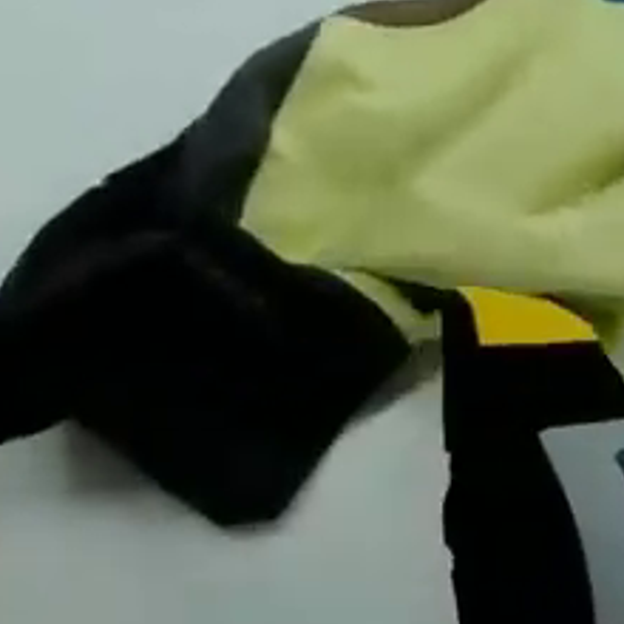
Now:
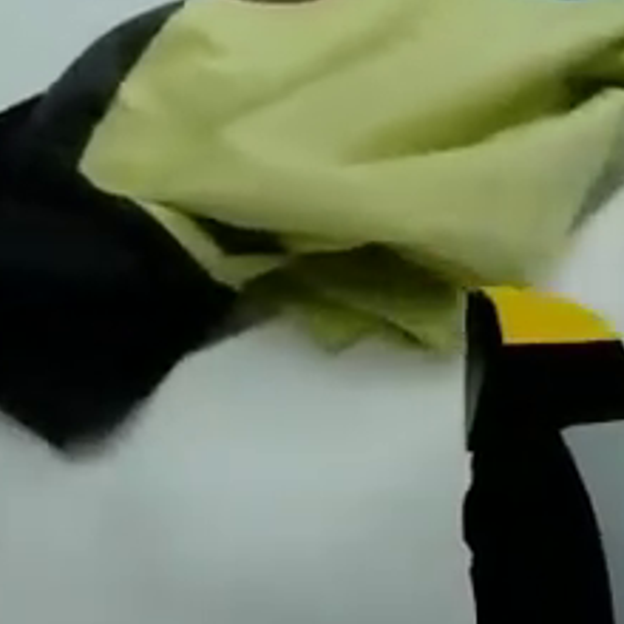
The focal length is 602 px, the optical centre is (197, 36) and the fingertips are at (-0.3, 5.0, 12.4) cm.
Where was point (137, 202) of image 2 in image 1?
[329, 269]
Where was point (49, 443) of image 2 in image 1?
[209, 519]
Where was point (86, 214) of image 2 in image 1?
[268, 281]
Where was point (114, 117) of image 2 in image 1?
[268, 166]
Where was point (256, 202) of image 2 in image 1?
[457, 262]
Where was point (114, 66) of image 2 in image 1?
[263, 107]
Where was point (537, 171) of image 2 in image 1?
out of view
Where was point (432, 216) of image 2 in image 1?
[615, 264]
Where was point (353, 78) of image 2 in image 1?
[513, 112]
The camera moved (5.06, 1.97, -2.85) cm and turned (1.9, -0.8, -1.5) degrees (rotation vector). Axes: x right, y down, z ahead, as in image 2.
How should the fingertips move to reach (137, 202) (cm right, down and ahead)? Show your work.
In image 1: (329, 269)
Lens distortion: significant, but it mostly cancels in the depth
Corrected for the turn = (329, 269) rotated by (-1.9, 0.8, 1.5) degrees = (333, 297)
Disparity in x = 333 - 137 = 196 px
Pixels from centre = 333 - 197 = 136 px
Depth = (focal length * move right - pixels from centre * move ahead) / disparity = (602 * 5.06 - 136 * (-2.85)) / 196 = (3046.12 - (-387.6)) / 196 = 3433.72 / 196 = 17.5 cm
Right of the camera: about -1.8 cm
Down from the camera: about 5.0 cm
From the fingertips = (right, down, depth) - fingertips = (-1.8, 5.0, 17.5) - (-0.3, 5.0, 12.4) = (-1.5, 0.0, 5.1) cm
Would closing now pinch that exact spot? no
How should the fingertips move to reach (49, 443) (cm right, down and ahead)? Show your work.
In image 1: (209, 519)
Lens distortion: too large to triangulate
Estimated depth: about 15.0 cm
Right of the camera: about -4.5 cm
Down from the camera: about 12.5 cm
From the fingertips = (right, down, depth) - fingertips = (-4.5, 12.5, 15.0) - (-0.3, 5.0, 12.4) = (-4.2, 7.5, 2.6) cm
Would closing now pinch that exact spot? no
